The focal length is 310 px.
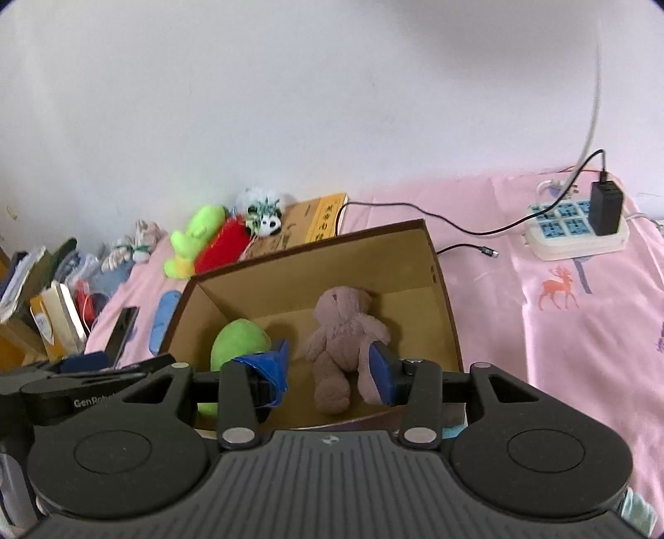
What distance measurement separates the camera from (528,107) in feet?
1.31

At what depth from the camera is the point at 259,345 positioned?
13.85 inches

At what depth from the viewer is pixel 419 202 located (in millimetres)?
537

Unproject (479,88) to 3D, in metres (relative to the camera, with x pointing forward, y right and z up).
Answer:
(0.406, 0.247, 0.303)

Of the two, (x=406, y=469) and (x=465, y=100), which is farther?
(x=465, y=100)

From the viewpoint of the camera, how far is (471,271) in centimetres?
39.2

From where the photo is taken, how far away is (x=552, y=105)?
1.245ft

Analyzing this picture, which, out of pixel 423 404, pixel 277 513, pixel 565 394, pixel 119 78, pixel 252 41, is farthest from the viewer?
pixel 119 78

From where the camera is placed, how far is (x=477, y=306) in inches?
13.83

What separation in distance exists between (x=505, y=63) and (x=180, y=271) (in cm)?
74.4

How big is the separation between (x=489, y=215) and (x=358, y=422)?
1.303 feet

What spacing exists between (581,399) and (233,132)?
69.7 cm

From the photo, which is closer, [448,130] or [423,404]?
[423,404]

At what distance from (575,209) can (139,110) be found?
0.86m

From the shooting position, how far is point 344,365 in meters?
0.33

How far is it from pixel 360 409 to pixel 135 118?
2.420 ft

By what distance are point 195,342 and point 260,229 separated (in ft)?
0.90

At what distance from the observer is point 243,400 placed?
69 mm

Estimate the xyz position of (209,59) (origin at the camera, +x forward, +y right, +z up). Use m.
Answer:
(0.443, -0.225, 0.393)

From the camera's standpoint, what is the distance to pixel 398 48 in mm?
390

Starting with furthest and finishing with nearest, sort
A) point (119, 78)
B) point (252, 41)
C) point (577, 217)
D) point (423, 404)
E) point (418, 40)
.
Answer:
point (119, 78) > point (252, 41) > point (418, 40) > point (577, 217) > point (423, 404)

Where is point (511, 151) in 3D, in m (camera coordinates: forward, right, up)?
(0.470, 0.334, 0.222)

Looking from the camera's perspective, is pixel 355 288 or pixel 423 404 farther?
pixel 355 288
